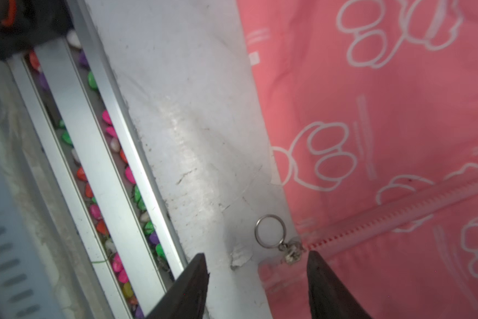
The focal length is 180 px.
where's the bead-filled rail near (109, 156) from the tool tip, lateral vertical and depth
94 mm to the left, then 37 mm up, then 42 mm forward
where's the zipper teeth near (408, 207) from the tool tip, lateral vertical and depth
101 mm to the right, then 6 mm up, then 34 mm forward
where's the jacket near (393, 124) from the tool tip, lateral vertical and depth
86 mm to the right, then 54 mm up, then 51 mm forward
which way to nudge the arm for the metal zipper slider near (292, 252), left or right
Right
Would moving the gripper 36 mm in its pointing direction leave it still before the metal zipper slider near (292, 252)?
No
